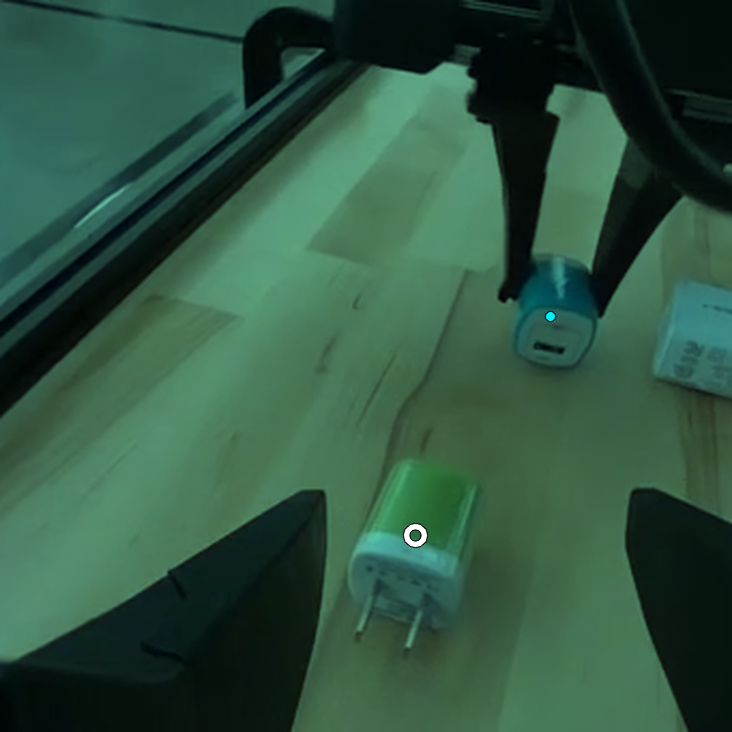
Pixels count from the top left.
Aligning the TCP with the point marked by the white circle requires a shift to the left.
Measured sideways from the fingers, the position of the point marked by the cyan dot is 3.6 cm to the right.
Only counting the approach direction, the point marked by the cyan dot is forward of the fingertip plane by 14.9 cm.
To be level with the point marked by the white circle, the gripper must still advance 5.5 cm.
